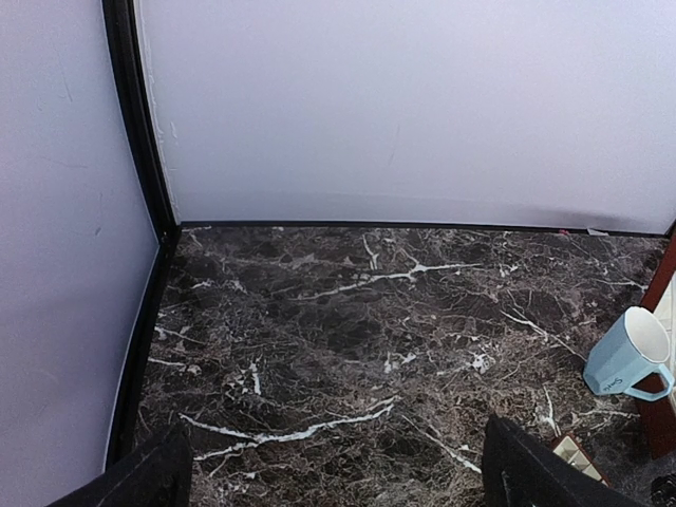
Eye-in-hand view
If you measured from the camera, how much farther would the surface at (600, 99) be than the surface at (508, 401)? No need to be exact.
3 in more distance.
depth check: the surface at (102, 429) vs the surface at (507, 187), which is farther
I'd go with the surface at (507, 187).
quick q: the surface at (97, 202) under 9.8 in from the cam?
Nope.
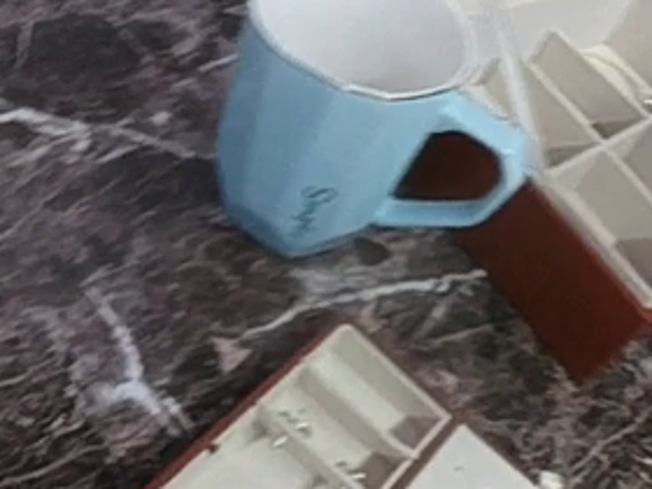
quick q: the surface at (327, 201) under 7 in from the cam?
Nope.
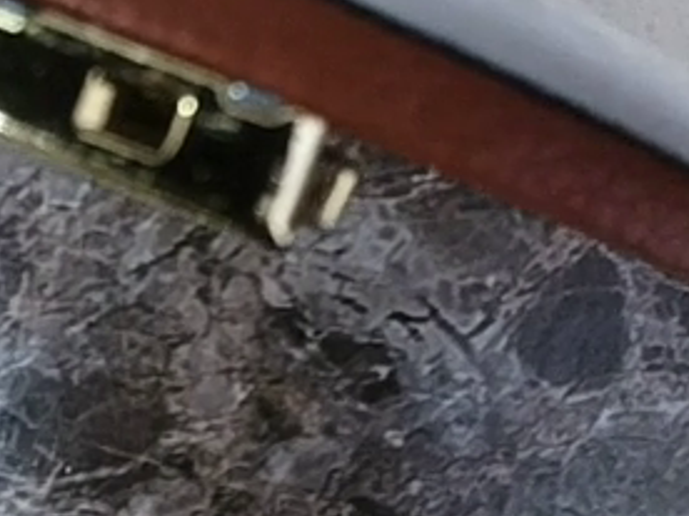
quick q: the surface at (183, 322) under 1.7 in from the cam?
Nope.
